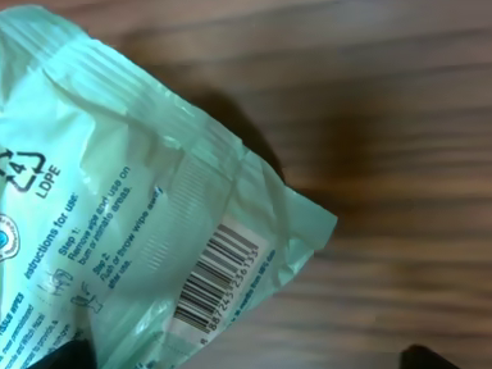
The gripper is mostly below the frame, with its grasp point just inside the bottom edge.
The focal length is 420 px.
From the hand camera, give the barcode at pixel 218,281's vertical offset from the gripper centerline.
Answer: 0.019 meters up
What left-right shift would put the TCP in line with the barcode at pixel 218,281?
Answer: 0.007 meters to the left
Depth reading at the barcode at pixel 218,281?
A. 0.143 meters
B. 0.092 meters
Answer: B.
